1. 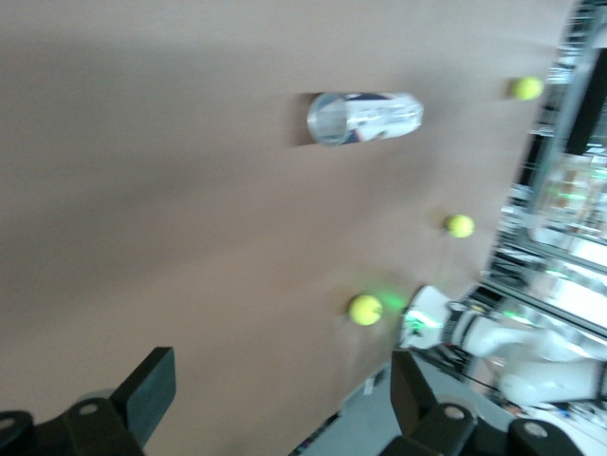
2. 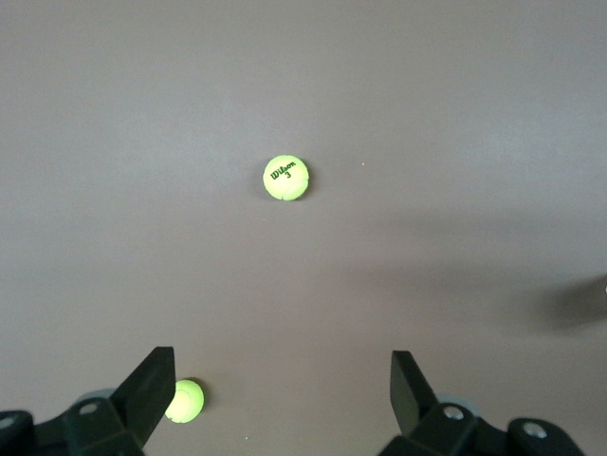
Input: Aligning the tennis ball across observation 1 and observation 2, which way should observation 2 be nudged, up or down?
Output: Down.
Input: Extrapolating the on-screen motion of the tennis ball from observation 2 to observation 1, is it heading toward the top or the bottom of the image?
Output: The bottom.
